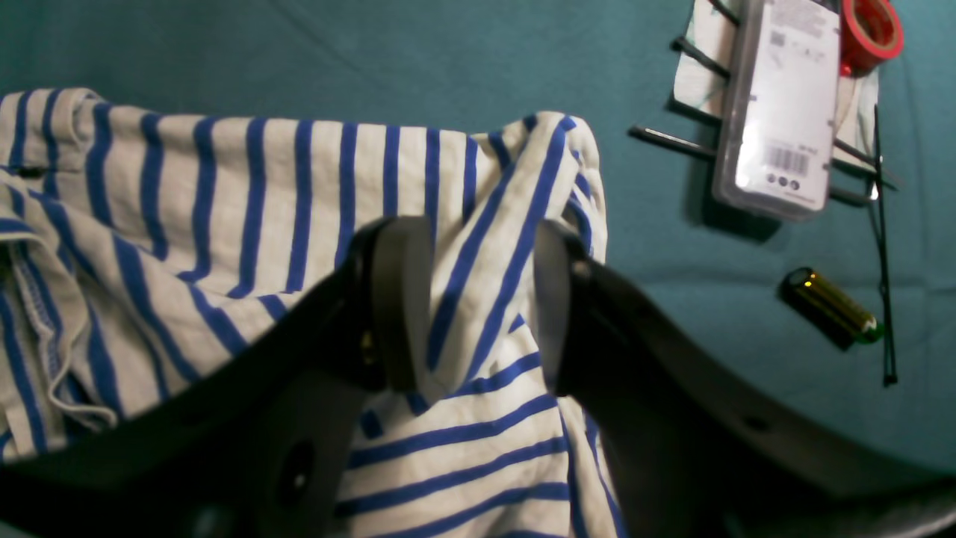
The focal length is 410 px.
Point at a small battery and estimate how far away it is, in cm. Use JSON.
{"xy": [825, 305], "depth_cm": 20.1}
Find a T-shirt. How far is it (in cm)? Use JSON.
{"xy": [479, 285], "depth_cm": 14.0}
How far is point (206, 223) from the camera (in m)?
0.168
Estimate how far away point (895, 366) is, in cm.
21.4
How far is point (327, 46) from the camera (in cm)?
18.5
